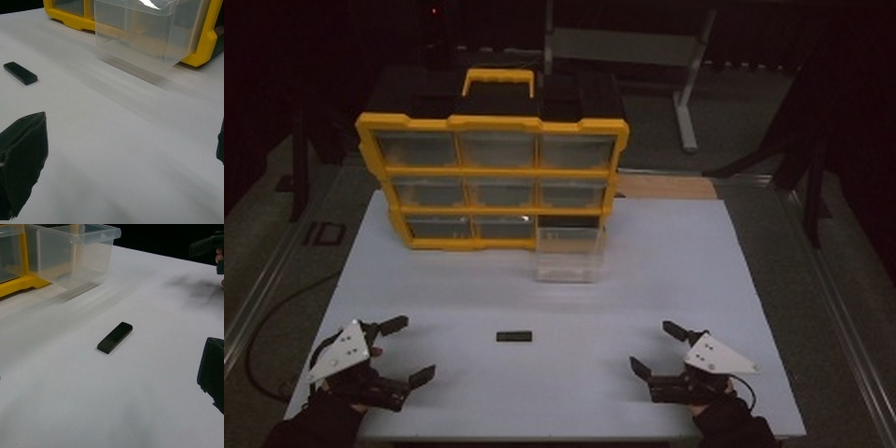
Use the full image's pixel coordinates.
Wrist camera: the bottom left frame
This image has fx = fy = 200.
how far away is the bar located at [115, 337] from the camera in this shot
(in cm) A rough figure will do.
Approximately 25 centimeters.
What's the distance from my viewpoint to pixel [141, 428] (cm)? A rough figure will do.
Looks like 17 centimeters.
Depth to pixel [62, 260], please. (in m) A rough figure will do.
I'd say 0.29 meters.
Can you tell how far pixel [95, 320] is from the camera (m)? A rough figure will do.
About 0.29 meters from the camera.
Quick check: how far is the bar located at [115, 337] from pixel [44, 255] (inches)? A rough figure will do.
They're about 7 inches apart.
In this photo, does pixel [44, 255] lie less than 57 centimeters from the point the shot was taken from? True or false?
True
